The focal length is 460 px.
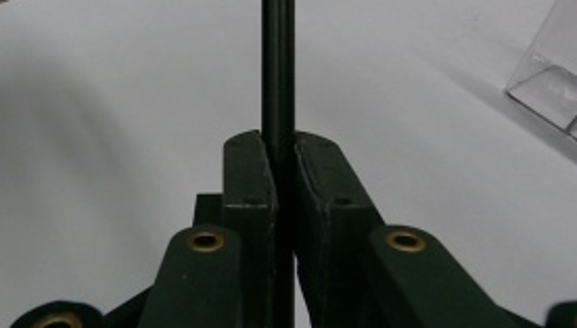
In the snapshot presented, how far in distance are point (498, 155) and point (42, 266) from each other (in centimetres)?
23.4

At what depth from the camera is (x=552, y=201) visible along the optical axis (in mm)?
242

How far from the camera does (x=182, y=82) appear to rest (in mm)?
271

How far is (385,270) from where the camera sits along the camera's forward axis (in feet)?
0.216

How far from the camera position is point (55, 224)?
0.644ft

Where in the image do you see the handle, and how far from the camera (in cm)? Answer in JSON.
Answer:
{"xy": [277, 49], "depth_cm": 8.0}

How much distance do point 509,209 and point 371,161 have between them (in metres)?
0.069

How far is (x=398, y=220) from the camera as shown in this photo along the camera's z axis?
22.2 centimetres

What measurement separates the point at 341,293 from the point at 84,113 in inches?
8.29

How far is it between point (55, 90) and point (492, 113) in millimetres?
259

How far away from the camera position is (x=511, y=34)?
344mm

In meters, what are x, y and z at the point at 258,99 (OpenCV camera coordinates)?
(-0.019, -0.039, 0.268)

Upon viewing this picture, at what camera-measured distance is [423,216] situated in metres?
0.226

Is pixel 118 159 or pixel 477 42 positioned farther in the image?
pixel 477 42

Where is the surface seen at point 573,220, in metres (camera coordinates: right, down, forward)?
(0.136, 0.027, 0.235)

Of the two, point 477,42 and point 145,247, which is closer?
point 145,247

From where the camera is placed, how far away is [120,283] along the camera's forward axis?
0.601 feet

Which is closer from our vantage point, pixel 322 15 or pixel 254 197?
pixel 254 197
